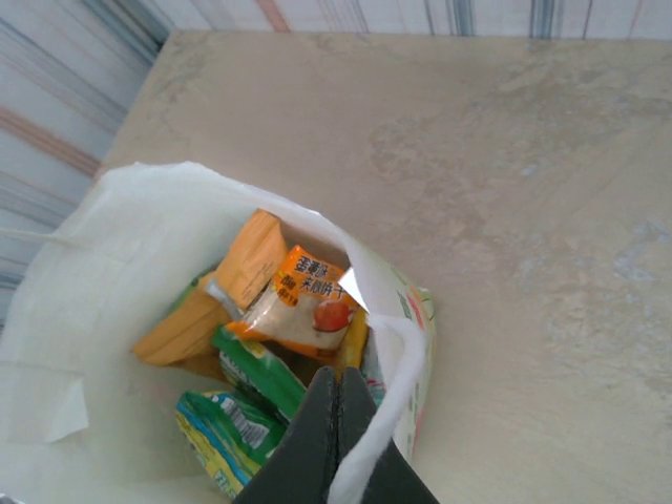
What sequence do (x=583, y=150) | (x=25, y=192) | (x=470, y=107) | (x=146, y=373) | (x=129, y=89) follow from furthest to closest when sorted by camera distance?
(x=129, y=89) > (x=25, y=192) > (x=470, y=107) > (x=583, y=150) > (x=146, y=373)

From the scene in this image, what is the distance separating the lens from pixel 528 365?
0.349 m

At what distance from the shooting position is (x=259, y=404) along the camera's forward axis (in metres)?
0.265

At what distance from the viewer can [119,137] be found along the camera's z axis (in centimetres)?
67.8

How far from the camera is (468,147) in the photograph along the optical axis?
433 mm

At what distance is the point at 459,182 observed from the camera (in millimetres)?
425

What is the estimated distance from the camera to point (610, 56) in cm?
40.7

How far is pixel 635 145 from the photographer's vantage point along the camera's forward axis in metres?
0.372

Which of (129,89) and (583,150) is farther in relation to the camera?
(129,89)

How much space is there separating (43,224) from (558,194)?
75.4 centimetres

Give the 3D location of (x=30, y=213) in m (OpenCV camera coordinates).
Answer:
(-0.490, -0.058, 0.663)

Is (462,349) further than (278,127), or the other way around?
(278,127)

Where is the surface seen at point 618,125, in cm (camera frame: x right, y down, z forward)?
(26.7, -11.6, 38.3)

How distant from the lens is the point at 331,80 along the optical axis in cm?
53.8

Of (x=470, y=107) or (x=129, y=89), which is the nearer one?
(x=470, y=107)

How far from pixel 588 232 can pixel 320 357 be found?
26.0cm

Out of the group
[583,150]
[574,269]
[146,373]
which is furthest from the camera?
[583,150]

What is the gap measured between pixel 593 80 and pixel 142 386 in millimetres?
489

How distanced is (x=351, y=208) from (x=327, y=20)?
27.4cm

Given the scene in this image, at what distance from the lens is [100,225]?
0.257 meters

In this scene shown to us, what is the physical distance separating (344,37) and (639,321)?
1.544 ft

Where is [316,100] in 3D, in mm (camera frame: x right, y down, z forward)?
(-22, -194, 536)

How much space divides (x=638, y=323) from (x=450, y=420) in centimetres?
17.1
